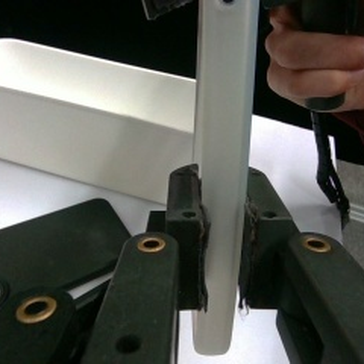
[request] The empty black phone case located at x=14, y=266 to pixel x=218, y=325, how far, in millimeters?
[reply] about 210 mm
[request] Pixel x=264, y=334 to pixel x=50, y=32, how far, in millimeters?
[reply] about 1145 mm
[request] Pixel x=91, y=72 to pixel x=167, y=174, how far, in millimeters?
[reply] about 149 mm
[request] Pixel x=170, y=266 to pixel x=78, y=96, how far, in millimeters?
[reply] about 345 mm
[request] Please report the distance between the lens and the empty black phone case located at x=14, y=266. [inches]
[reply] about 9.7 in
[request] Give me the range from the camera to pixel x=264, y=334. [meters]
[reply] about 0.240 m
